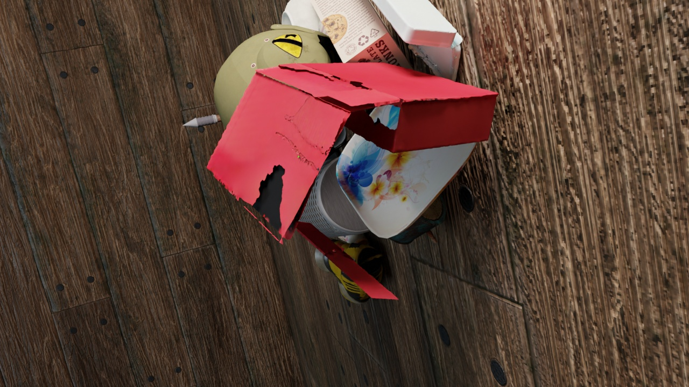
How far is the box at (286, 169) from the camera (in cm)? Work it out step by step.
Edge pixels: (490, 90), (370, 297)
Real size ≈ 24.8 cm
Size in the image = √((490 − 370)² + (297 − 90)²) = 239 px
Focal length ≈ 490 px
Distance from the camera = focal length × real size / size in the image = 490 × 24.8 / 239 = 50.8 cm
